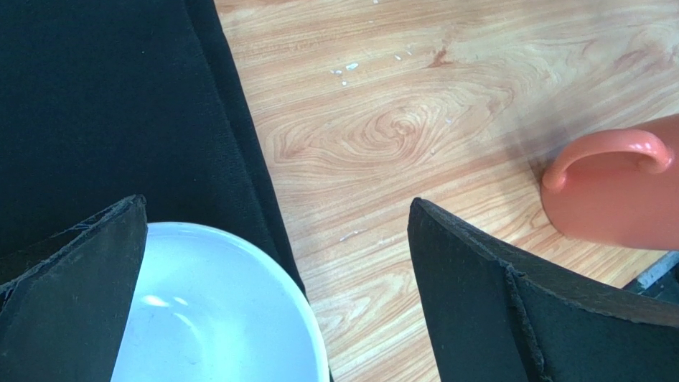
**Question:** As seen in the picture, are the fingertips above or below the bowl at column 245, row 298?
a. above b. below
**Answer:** a.

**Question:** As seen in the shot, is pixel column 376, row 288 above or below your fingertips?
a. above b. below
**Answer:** b.

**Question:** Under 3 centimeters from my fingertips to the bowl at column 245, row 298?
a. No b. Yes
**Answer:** a.

